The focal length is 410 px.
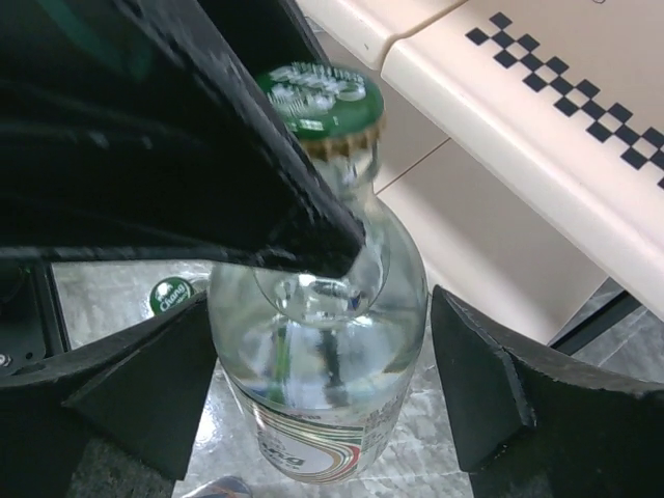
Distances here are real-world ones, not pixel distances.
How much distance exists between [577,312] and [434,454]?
0.204 metres

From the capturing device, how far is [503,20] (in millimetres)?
275

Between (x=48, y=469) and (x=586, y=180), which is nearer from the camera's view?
(x=48, y=469)

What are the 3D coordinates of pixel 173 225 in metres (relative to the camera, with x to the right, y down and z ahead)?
(-0.028, -0.004, 0.069)

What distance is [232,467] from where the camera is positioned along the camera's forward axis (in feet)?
1.184

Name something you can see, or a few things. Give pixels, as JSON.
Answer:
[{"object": "short clear bottle", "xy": [332, 394]}]

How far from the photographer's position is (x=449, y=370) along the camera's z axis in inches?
4.77

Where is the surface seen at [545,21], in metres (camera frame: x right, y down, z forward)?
(0.141, -0.154, 0.276)

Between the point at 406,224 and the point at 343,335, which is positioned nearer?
the point at 343,335

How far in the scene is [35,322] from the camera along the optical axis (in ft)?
1.291

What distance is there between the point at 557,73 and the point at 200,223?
0.271 metres

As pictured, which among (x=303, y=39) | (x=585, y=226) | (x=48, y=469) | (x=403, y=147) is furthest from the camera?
(x=403, y=147)

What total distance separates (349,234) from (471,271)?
369 millimetres

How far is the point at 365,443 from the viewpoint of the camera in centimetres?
13.1

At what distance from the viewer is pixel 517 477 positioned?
7.5 centimetres

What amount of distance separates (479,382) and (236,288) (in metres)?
0.064

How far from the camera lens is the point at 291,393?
105 millimetres

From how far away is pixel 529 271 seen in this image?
421mm
